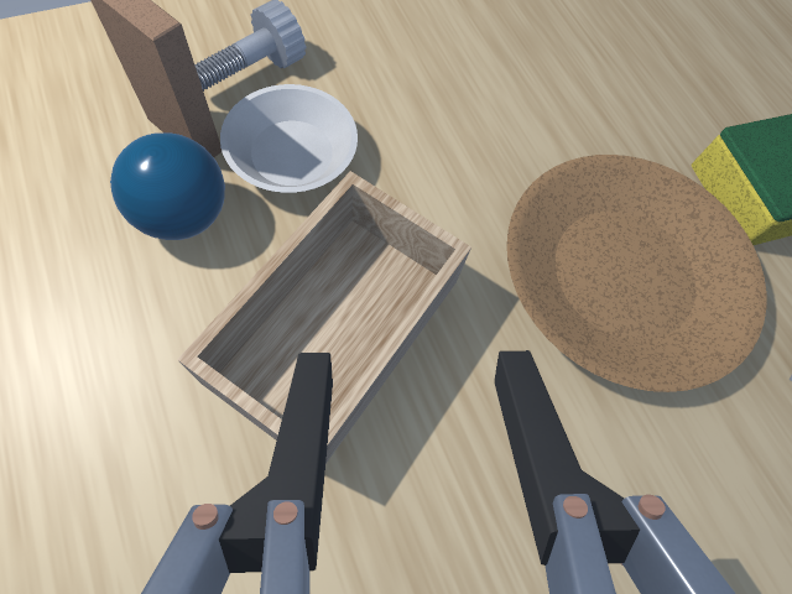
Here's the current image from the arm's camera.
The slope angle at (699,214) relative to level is 26°.
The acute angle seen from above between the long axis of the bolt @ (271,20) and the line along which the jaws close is 41°.
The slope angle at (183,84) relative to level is 90°.
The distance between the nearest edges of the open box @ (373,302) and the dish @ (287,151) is 0.6 inches.
